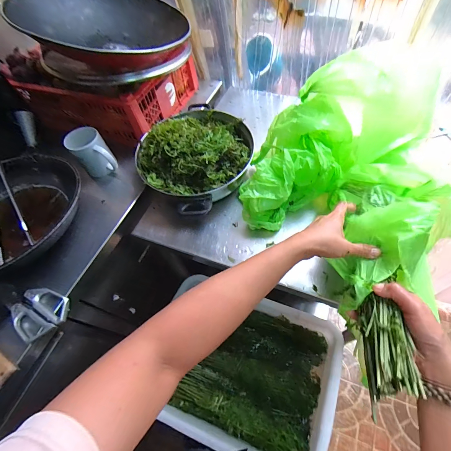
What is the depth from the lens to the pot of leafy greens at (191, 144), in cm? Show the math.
Edges: (159, 193), (240, 118)
True span parallel to the image plane ≈ 26.4 cm
Span in pixels = √((240 − 159)² + (193 − 118)²) = 110 px
Focal length ≈ 260 px
Depth = focal length × true span ÷ span in pixels = 260 × 26.4 ÷ 110 = 62.4 cm
